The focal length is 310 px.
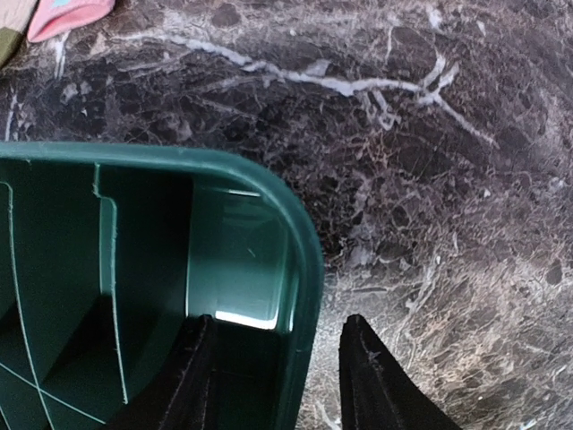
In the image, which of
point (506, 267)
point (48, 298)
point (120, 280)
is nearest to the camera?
point (120, 280)

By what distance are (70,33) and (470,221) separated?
0.276m

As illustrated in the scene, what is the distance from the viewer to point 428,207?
5.58 inches

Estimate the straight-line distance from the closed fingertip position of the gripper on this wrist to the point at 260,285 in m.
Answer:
0.076

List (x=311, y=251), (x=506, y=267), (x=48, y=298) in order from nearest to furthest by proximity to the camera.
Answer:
(x=311, y=251)
(x=48, y=298)
(x=506, y=267)

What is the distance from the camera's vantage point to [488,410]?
0.493 ft

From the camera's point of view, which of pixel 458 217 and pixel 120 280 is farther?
pixel 458 217

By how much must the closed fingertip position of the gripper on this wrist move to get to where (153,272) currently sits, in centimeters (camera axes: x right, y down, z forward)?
(-5.1, -0.7, 3.6)

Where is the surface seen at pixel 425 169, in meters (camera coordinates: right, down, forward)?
(0.074, -0.023, 0.140)

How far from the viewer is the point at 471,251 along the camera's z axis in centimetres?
14.1

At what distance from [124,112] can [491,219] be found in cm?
21.2

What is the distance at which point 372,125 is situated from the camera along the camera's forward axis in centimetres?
14.1

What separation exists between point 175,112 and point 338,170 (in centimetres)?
9.0

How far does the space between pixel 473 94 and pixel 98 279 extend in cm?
23.7

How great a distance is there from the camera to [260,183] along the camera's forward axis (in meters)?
0.063

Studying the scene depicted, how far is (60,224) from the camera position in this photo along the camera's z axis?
4.90 inches

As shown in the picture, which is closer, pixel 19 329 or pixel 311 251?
pixel 311 251

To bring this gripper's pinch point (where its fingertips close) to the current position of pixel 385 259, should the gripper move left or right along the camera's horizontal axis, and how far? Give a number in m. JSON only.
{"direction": "right", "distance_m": 0.053}

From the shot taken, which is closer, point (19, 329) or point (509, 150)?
point (19, 329)

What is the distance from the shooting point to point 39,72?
0.518ft

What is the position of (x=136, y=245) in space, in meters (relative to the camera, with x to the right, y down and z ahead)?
(-0.050, 0.011, 0.100)

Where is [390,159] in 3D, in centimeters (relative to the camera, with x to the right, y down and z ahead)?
(5.5, -2.7, 14.1)

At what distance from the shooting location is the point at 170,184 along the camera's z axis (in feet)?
0.403

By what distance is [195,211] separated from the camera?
0.152 meters

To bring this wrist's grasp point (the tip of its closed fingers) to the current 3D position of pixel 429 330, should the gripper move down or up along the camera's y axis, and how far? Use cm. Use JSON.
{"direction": "down", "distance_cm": 3.4}

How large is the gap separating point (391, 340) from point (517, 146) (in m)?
0.130

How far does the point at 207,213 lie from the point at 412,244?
0.344ft
